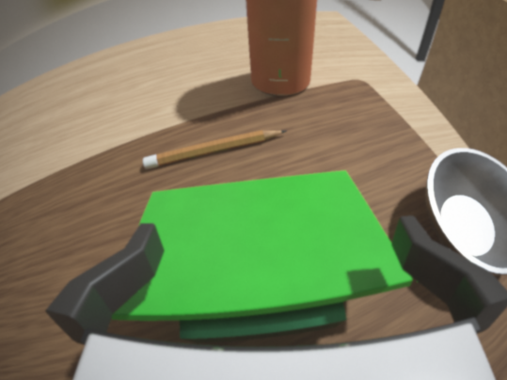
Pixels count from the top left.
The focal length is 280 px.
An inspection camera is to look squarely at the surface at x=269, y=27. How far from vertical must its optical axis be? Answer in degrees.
90
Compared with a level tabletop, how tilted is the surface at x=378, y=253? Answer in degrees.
22
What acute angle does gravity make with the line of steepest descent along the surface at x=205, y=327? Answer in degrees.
90
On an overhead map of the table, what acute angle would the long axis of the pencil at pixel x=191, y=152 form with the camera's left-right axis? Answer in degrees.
13
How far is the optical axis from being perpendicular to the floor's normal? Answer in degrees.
55
